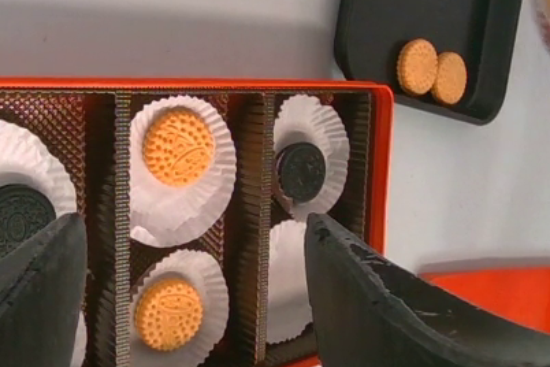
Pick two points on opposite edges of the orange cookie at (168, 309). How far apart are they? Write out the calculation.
Real size ≈ 4.8 cm
Endpoints: (168, 280), (168, 351)
Size in the image = 351 − 280 = 71 px
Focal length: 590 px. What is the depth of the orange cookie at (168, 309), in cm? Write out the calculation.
Depth = focal length × real size / size in the image = 590 × 4.8 / 71 = 39.9 cm
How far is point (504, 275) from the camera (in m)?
0.653
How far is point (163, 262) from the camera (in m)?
0.377
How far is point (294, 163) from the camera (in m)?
0.434
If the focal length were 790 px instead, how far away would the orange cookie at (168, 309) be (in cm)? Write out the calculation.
Depth = focal length × real size / size in the image = 790 × 4.8 / 71 = 53.4 cm
